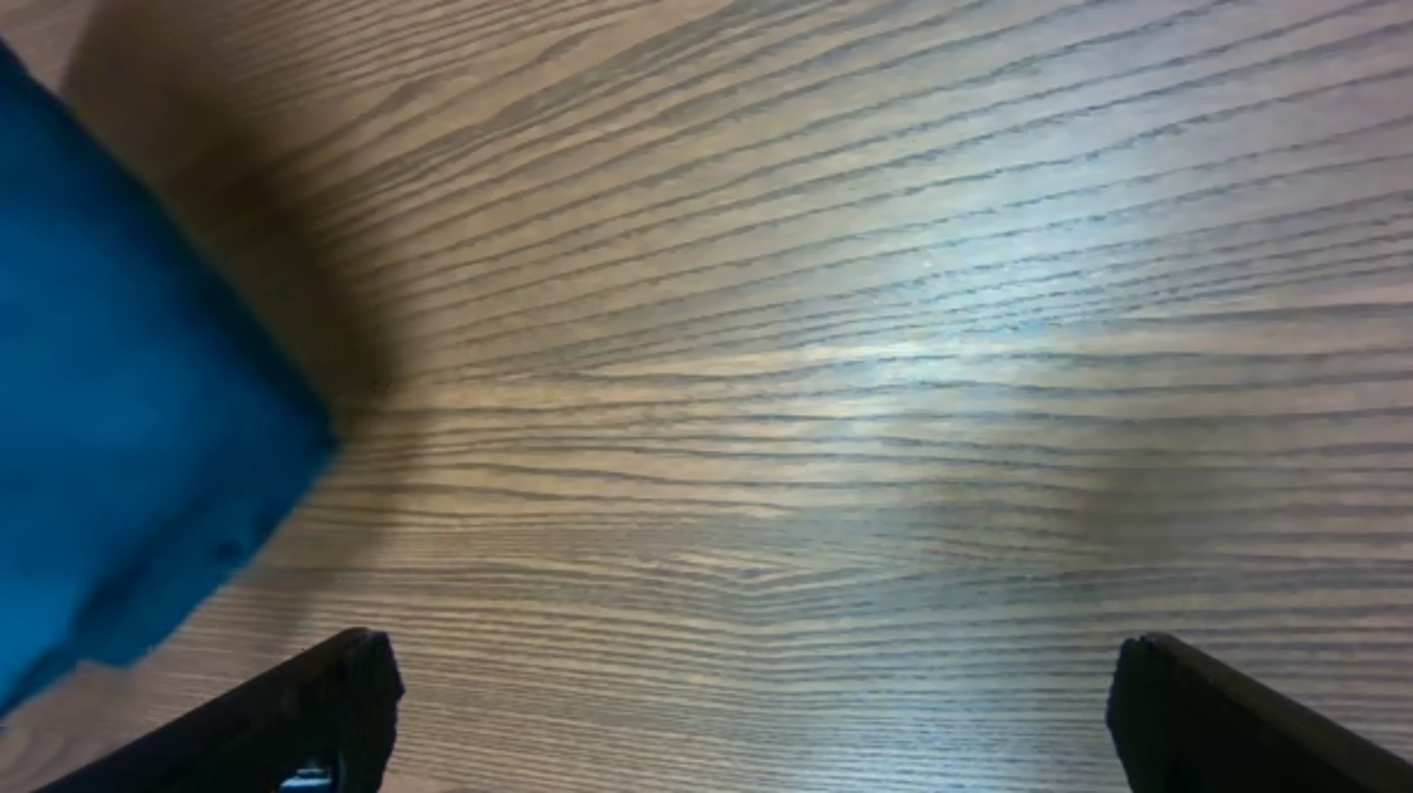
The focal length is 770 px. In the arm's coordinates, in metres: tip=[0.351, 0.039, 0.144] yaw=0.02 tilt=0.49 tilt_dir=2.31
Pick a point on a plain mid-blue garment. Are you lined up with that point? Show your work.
Plain mid-blue garment: pixel (167, 438)
Spot straight below the gripper: (917, 470)
Offset right in the image ≈ -0.222 m
Offset up in the image ≈ 0.009 m
Image right, in the arm's axes = (cos(yaw), sin(yaw)) = (cos(0.02), sin(0.02)) = (1.000, 0.020)
Image up, in the arm's axes = (-sin(yaw), cos(yaw)) = (-0.020, 1.000)
Move = offset right · image right + offset up · image up = -0.222 · (1.000, 0.020) + 0.009 · (-0.020, 1.000) = (-0.222, 0.005) m
New position = tip + move = (0.351, 0.039) + (-0.222, 0.005) = (0.129, 0.044) m
Length of the move = √((-0.222)² + 0.005²) = 0.222 m
Lined up (within 0.02 m)? 0.222 ≥ 0.02, so no
